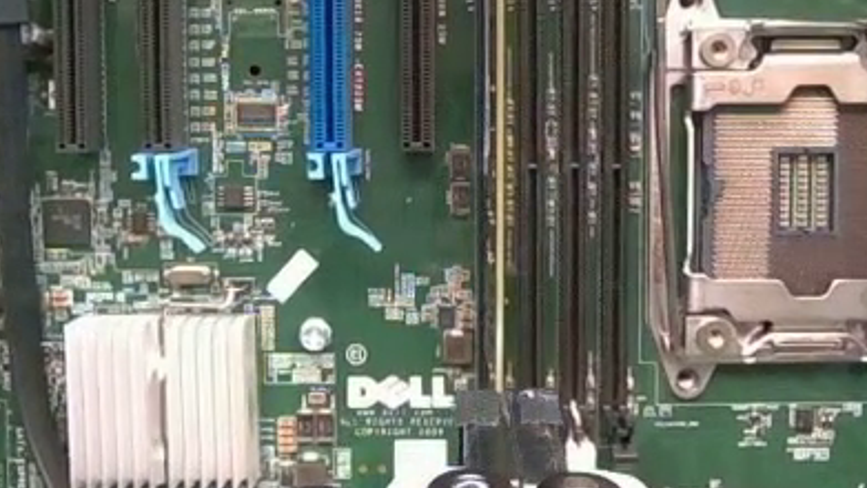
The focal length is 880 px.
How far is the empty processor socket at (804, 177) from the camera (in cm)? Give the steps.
Actual size ≈ 8.4 cm
Edge pixels: (804, 23), (804, 362)
Apparent size = 362 − 23 = 339 px
Depth = focal length × actual size ÷ apparent size = 880 × 8.4 ÷ 339 = 21.8 cm
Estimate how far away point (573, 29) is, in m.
0.22
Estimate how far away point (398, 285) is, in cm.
22.1
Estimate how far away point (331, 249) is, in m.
0.22
